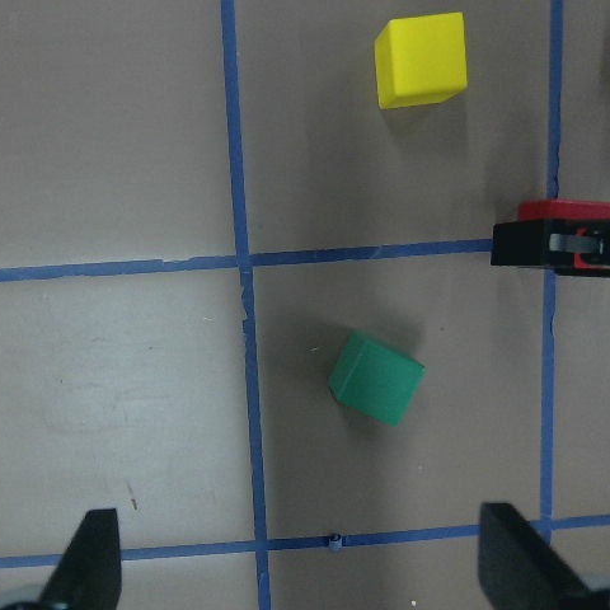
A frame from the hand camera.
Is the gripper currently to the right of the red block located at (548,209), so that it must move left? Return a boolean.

false

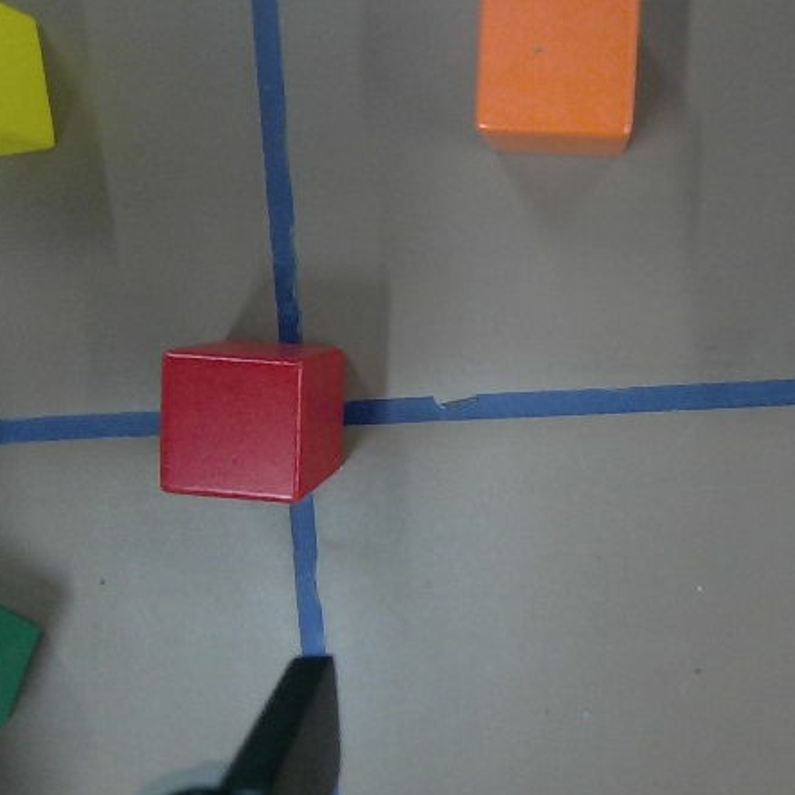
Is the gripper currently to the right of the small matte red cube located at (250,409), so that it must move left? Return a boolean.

true

